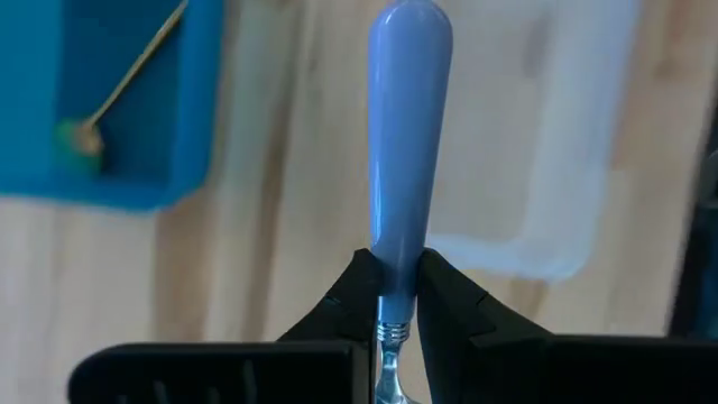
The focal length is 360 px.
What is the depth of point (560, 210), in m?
0.28
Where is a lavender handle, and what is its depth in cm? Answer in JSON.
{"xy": [410, 37], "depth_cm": 7.6}
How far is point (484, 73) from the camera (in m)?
0.27
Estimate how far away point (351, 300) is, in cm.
7.2
